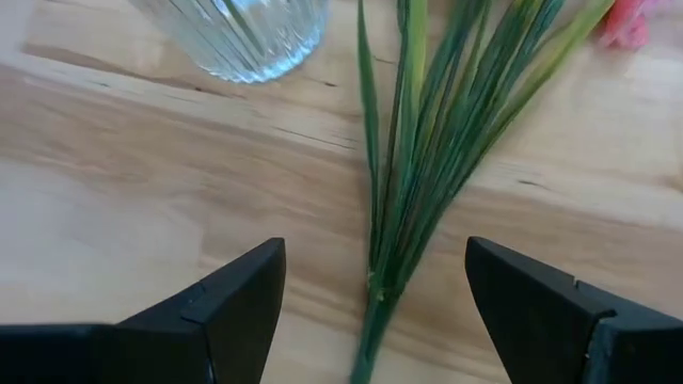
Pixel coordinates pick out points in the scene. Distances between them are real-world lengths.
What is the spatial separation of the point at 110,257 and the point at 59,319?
3.1 centimetres

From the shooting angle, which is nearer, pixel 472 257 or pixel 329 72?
pixel 472 257

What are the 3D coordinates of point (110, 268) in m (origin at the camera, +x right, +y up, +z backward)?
(-0.091, -0.029, -0.131)

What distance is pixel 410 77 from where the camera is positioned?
0.125 metres

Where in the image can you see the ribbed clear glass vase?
(237, 37)

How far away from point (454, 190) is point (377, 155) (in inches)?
1.17

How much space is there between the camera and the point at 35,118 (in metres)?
0.139

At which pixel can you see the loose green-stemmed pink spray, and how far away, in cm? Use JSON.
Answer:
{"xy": [427, 139], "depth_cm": 12.2}

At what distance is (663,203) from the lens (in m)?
0.119

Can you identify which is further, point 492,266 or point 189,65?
point 189,65

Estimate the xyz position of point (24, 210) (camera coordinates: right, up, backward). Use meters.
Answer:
(-0.129, -0.007, -0.136)

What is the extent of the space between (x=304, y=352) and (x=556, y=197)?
0.105 m

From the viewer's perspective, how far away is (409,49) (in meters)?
0.126

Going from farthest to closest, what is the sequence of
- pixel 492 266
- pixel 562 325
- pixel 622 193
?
pixel 622 193
pixel 492 266
pixel 562 325

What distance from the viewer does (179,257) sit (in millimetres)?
130

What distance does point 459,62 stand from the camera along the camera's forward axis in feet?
0.407

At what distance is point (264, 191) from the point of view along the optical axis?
0.129 metres

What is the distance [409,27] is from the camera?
126mm

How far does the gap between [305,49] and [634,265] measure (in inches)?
5.50
